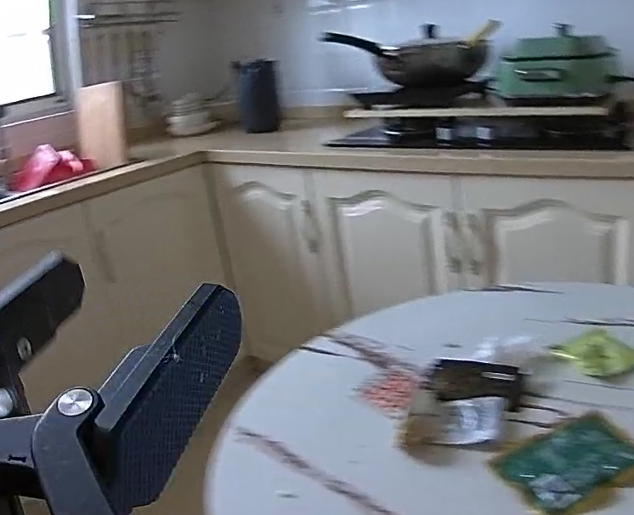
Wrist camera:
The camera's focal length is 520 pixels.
Operator: which is deeper the green pot at <556, 77> or the small red-and-white wrapper at <388, 392>
Answer in a sentence.
Robot: That's the green pot.
Operator: Which is farther from the spot the photo was taken from, the big green wrapper at <568, 460> or the silvery packet at <470, 422>? Answer in a sentence.
Robot: It's the silvery packet.
Operator: Which sits further from the lens, the yellow-green wrapper at <596, 353> or the round tabletop at <377, 511>? Answer in a sentence.
Robot: I think the yellow-green wrapper.
Operator: distance between the small red-and-white wrapper at <388, 392> and the round tabletop at <377, 511>? Tell me briefly.
Robot: roughly 15.3 centimeters
Operator: What's the depth of the wok at <433, 57> in this frame? Answer in a sentence.
Robot: The camera is 115.8 centimeters from the wok at <433, 57>.
Operator: Pick the nearer of the dark packet at <475, 381> and the surface at <404, 252>. Answer in a sentence.
Robot: That would be the dark packet at <475, 381>.
Operator: What depth does the camera see the surface at <489, 119> at? Tell me briefly.
Robot: Around 107.3 centimeters.
Operator: Camera-to-surface at <426, 246> range? Answer in a sentence.
Robot: Its depth is about 114.9 centimeters.
